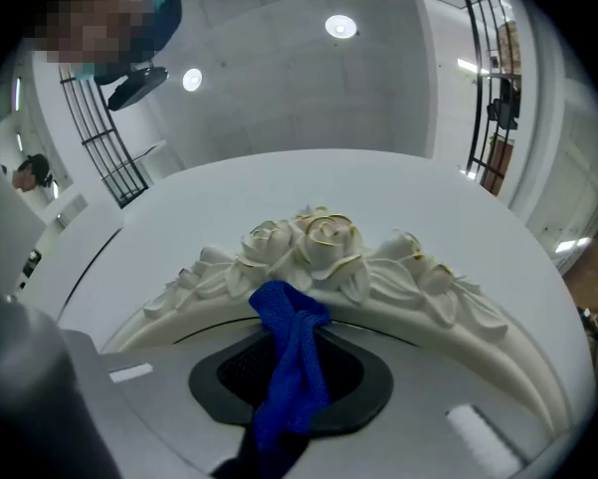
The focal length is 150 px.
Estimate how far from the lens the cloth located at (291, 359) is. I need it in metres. 0.076 m
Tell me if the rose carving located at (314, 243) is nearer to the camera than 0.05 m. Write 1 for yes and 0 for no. 0
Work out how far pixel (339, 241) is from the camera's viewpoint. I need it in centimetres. 10.4 cm
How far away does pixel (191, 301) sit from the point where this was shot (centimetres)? 11.1 cm
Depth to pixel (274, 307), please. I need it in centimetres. 9.7 cm
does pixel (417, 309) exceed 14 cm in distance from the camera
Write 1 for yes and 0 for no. 0
